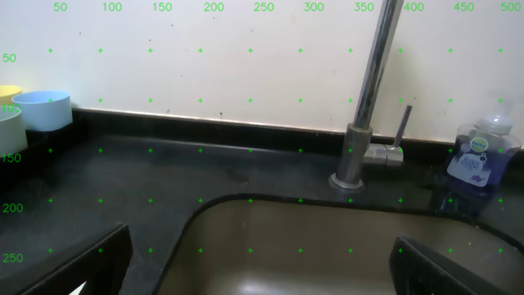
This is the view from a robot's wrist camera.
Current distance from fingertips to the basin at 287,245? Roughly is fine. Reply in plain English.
Straight-line range from the fingertips to the basin at 287,245: 13 inches.

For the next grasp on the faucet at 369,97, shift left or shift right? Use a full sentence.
Compared with the jaws, the faucet at 369,97 is off to the right.

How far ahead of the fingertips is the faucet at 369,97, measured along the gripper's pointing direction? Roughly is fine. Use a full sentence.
Along where the gripper points, the separation between its tips and the faucet at 369,97 is 11 inches.

